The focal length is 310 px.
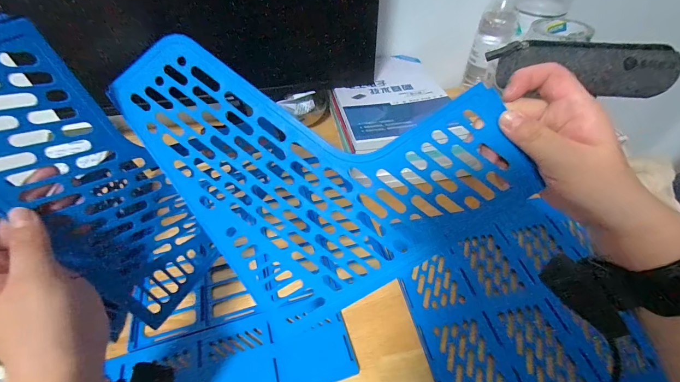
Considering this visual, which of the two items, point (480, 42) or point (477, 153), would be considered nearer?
point (477, 153)

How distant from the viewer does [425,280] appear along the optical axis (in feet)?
1.299

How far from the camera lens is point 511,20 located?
0.553 meters

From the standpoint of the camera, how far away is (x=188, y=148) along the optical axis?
0.255m

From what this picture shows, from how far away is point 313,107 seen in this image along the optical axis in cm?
58.6

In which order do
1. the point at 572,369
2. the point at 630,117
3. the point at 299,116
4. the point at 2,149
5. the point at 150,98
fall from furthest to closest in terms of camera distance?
the point at 630,117
the point at 299,116
the point at 572,369
the point at 150,98
the point at 2,149

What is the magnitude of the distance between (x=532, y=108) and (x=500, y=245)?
25.2 centimetres

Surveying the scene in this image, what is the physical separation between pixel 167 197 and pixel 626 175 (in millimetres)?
358

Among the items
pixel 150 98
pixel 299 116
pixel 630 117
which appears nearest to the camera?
pixel 150 98

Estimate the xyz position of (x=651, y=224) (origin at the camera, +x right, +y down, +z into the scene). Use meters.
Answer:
(0.207, 0.022, 0.210)

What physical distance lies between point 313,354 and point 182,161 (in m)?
0.246

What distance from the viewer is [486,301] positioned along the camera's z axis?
14.79 inches

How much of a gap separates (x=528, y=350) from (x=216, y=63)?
420mm

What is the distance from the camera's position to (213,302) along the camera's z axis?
1.259 feet

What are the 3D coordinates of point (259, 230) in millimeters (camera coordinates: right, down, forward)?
(-68, 33, 260)

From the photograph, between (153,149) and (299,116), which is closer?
(153,149)

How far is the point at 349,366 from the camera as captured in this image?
33.2 cm

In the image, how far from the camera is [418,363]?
33.5cm

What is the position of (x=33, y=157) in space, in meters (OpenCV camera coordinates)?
(-0.207, -0.022, 0.204)

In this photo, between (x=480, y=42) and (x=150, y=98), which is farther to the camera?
(x=480, y=42)

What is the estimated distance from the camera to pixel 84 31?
478 millimetres

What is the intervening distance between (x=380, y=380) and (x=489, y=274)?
0.190m

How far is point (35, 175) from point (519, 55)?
0.545 m
